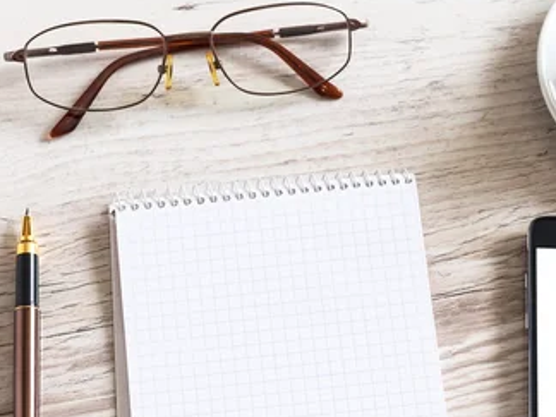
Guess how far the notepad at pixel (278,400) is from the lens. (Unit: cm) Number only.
61.8
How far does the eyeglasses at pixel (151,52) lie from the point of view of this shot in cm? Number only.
66.0
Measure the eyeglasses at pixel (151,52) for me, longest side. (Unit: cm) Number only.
14.3
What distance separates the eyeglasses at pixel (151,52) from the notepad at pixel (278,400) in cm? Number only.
15.2
